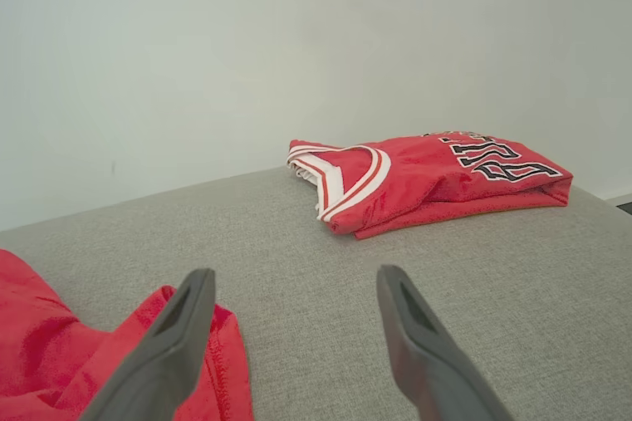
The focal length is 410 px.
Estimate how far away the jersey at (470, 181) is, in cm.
33.1
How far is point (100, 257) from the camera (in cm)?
33.9
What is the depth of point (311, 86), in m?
0.60
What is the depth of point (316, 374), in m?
0.22
